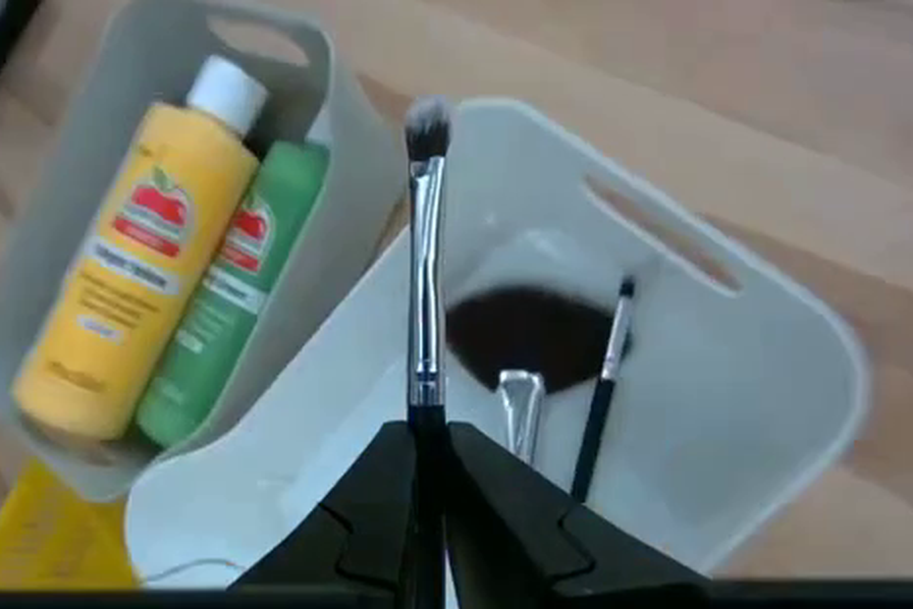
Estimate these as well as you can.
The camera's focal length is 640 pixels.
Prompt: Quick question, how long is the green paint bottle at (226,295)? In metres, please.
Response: 0.137 meters

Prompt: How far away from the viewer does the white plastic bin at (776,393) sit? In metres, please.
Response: 0.206 meters

